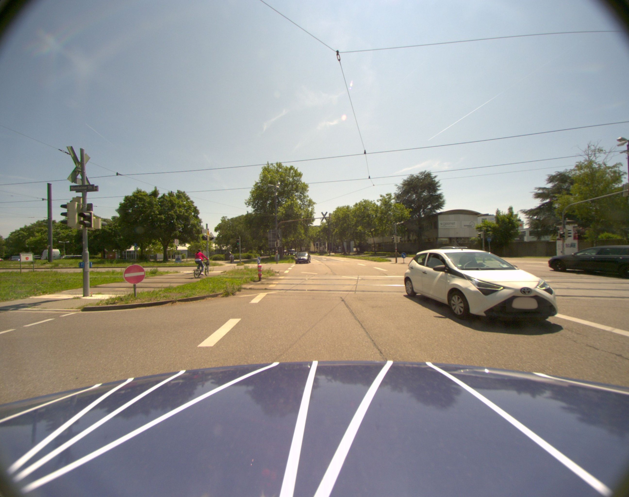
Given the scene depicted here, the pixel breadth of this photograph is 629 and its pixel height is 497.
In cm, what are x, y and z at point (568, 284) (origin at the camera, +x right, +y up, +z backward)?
(1080, -144, -944)

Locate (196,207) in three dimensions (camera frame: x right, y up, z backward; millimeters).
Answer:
(-22322, 8099, -41447)

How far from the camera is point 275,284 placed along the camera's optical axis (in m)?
10.9

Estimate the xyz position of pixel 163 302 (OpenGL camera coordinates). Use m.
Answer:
(-4.74, -1.62, -6.87)

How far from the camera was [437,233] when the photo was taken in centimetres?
4658

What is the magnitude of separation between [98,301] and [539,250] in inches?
1887

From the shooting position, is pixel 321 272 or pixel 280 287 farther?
pixel 321 272

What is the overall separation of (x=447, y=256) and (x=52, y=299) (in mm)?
13864

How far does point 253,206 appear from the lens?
4151cm

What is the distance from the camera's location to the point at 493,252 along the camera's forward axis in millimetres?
36353

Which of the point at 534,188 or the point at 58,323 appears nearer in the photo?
the point at 58,323

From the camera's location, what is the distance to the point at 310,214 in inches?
1585

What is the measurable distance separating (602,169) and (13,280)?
188ft

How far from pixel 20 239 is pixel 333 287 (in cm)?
11878

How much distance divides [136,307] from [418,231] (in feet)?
158

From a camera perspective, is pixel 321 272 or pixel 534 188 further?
pixel 534 188

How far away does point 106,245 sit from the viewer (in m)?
44.8

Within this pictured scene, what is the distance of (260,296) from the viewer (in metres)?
7.98

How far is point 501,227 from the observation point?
1334 inches

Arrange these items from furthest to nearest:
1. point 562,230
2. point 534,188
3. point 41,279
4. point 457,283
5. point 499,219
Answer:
point 534,188, point 499,219, point 562,230, point 41,279, point 457,283

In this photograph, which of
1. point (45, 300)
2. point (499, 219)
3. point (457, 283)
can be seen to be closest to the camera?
point (457, 283)

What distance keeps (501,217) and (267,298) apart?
134ft

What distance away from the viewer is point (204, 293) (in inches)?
332
